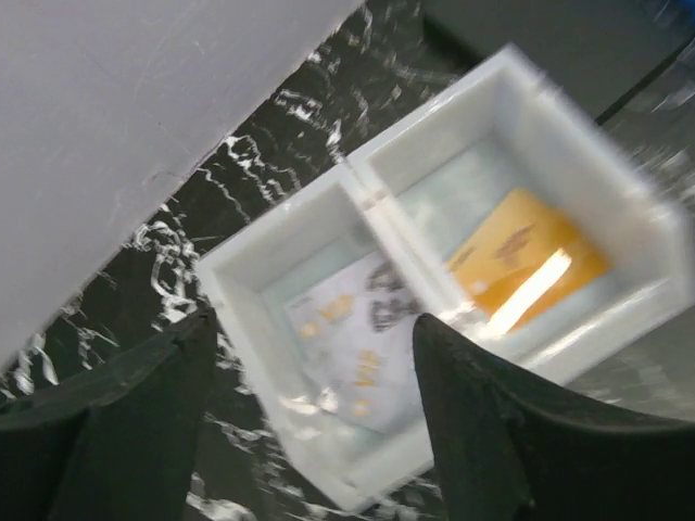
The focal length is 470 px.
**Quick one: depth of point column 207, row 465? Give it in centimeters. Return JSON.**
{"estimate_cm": 34.3}

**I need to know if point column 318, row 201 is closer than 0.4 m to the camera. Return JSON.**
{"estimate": true}

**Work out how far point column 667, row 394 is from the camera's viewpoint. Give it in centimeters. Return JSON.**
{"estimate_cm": 29.5}

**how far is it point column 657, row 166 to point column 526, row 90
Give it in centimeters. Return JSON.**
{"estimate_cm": 11.8}

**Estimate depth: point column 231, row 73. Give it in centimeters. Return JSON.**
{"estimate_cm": 37.0}

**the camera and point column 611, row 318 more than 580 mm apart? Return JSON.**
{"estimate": false}

